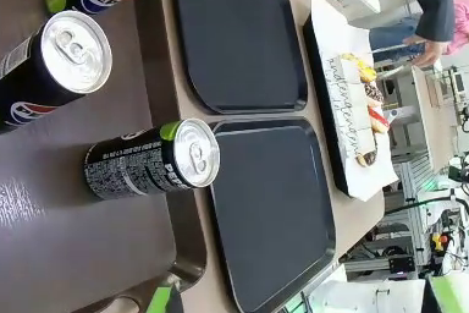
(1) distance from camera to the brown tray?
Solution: Approximately 29 centimeters.
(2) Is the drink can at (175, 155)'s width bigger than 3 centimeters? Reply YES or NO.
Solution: YES.
